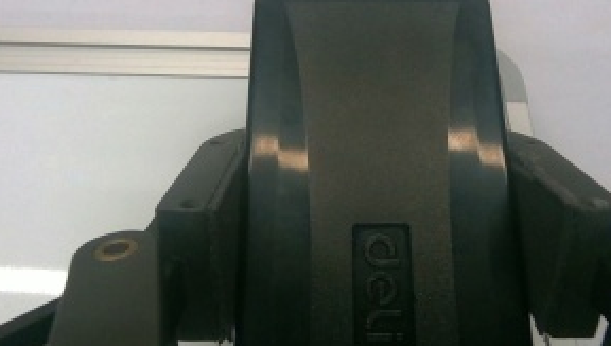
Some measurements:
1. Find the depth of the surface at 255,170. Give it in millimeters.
92 mm or so.
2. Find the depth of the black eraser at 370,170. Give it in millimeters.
86 mm or so.
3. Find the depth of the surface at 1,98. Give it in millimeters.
154 mm or so.
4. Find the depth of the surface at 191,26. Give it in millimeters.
174 mm or so.
